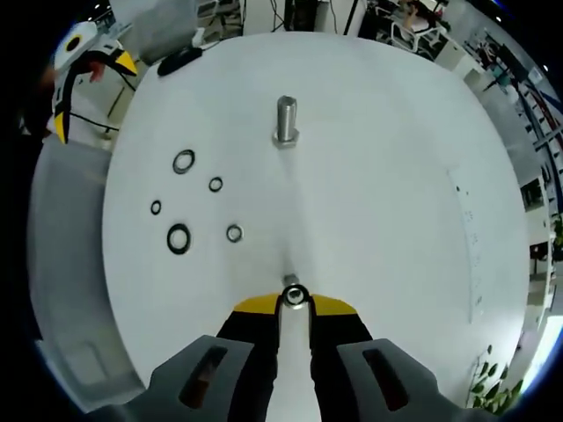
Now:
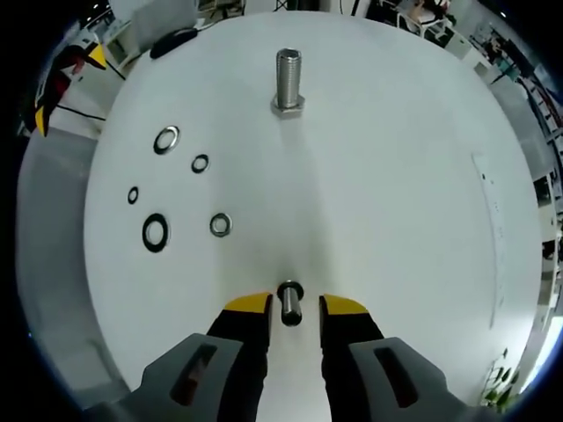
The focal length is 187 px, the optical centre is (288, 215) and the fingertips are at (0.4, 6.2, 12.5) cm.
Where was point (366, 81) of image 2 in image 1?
[353, 107]
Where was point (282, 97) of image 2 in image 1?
[281, 132]
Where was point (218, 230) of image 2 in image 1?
[233, 237]
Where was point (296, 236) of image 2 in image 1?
[294, 244]
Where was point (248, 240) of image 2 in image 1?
[257, 246]
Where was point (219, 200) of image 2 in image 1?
[232, 213]
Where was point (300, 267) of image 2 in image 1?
[298, 270]
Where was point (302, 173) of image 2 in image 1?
[296, 194]
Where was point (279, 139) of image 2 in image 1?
[278, 166]
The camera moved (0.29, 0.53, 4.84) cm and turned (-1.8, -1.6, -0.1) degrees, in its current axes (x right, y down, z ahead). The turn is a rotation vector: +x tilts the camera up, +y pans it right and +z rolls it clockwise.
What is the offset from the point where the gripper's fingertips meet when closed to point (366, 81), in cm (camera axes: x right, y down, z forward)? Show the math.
Same point in image 1: (353, 107)
Lens distortion: too large to triangulate
Estimated depth ≈ 17.6 cm
Right of the camera ≈ 9.8 cm
Down from the camera ≈ -16.9 cm
Offset = (right, down, depth) - fingertips = (9.8, -16.9, 17.6) - (0.4, 6.2, 12.5) = (9.4, -23.1, 5.1) cm
Is that point where the fingertips would close? no
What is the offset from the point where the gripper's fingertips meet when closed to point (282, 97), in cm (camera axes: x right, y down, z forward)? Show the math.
Same point in image 1: (281, 132)
Lens distortion: too large to triangulate
Estimated depth ≈ 13.9 cm
Right of the camera ≈ -0.5 cm
Down from the camera ≈ -10.2 cm
Offset = (right, down, depth) - fingertips = (-0.5, -10.2, 13.9) - (0.4, 6.2, 12.5) = (-0.9, -16.4, 1.4) cm
Is that point where the fingertips would close? no
